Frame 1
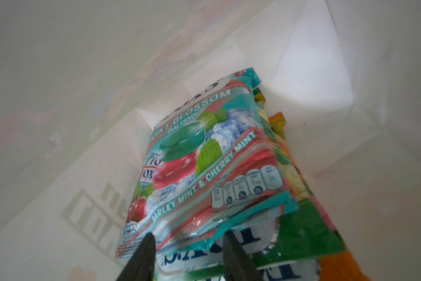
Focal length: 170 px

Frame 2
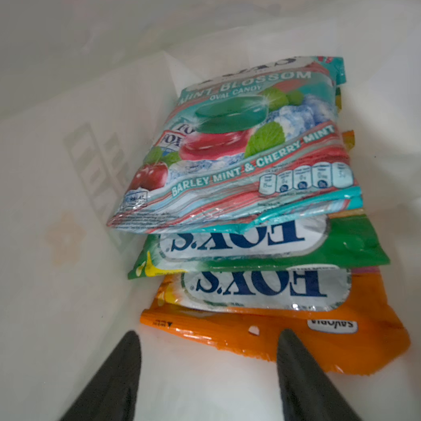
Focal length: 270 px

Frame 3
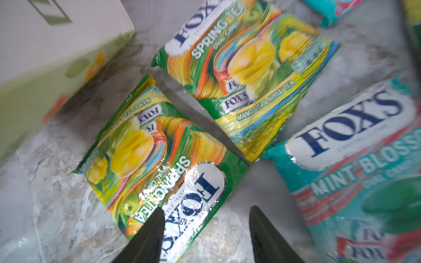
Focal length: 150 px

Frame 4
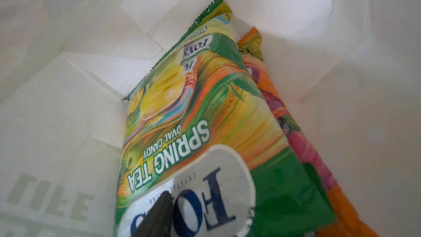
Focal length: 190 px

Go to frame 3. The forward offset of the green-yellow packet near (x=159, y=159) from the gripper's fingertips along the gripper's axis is 0.05 meters.
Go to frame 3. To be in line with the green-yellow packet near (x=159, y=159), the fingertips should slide 0.04 meters left.
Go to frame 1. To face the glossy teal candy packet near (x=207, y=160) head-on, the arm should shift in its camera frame up.
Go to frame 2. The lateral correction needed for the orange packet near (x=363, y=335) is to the right.
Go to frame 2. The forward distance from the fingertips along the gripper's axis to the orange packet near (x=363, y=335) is 0.03 meters.
